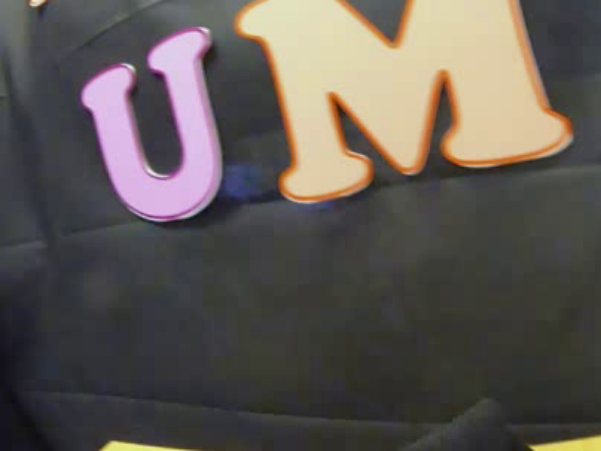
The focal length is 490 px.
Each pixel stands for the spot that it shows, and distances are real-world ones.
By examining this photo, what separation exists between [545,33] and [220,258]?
0.525m

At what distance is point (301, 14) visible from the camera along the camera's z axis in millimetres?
586

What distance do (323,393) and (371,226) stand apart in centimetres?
27.1

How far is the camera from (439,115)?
1.753ft

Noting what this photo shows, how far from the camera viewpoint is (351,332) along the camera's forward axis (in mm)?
611

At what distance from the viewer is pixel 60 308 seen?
2.803ft

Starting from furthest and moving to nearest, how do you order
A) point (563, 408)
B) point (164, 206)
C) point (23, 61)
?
point (23, 61) → point (164, 206) → point (563, 408)

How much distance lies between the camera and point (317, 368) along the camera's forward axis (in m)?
0.638

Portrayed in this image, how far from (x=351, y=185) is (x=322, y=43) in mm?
208

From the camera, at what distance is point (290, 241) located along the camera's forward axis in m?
0.632

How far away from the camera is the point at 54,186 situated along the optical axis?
820mm

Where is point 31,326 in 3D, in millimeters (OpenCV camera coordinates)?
(-581, 213, 911)

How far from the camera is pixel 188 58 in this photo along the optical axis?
666 mm

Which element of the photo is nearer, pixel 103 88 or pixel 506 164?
pixel 506 164

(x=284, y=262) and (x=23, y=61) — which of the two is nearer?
(x=284, y=262)

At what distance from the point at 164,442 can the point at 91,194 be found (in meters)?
0.509

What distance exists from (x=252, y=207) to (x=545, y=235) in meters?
0.368

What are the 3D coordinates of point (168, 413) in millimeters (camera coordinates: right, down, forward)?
(-239, 352, 768)

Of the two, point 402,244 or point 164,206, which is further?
point 164,206

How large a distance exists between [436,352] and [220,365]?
32.7 centimetres

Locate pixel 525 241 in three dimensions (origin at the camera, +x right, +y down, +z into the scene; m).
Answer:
(0.249, 0.015, 0.505)

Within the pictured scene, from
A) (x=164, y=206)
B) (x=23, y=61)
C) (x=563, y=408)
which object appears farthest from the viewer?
(x=23, y=61)

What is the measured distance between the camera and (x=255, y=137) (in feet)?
2.086
